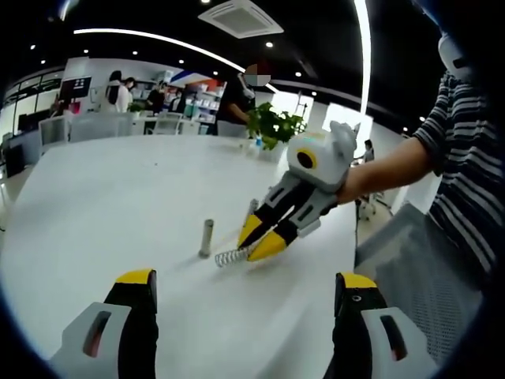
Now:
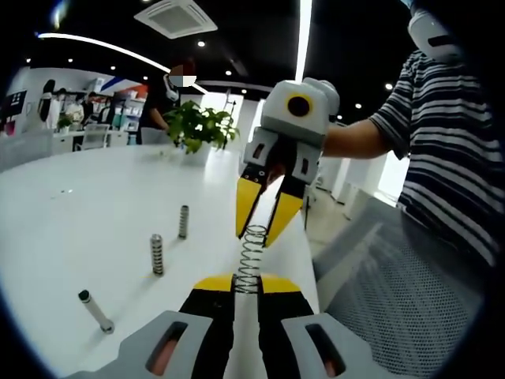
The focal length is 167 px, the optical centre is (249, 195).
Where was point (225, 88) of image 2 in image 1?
[295, 88]
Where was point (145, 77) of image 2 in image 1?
[215, 72]
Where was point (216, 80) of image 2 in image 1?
[286, 80]
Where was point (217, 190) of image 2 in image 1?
hidden
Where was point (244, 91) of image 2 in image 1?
[314, 93]
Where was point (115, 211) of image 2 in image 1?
[209, 185]
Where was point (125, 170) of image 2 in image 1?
[210, 156]
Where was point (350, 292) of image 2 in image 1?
[378, 276]
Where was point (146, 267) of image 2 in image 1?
[237, 224]
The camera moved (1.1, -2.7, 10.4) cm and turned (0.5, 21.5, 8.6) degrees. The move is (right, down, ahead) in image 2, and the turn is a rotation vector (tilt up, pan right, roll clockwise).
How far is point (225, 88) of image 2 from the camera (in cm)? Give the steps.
Same point in image 1: (295, 88)
Lens distortion: too large to triangulate
Depth ≈ 460.5 cm
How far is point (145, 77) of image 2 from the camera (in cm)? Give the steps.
Same point in image 1: (215, 72)
Lens distortion: too large to triangulate
Depth ≈ 337.7 cm
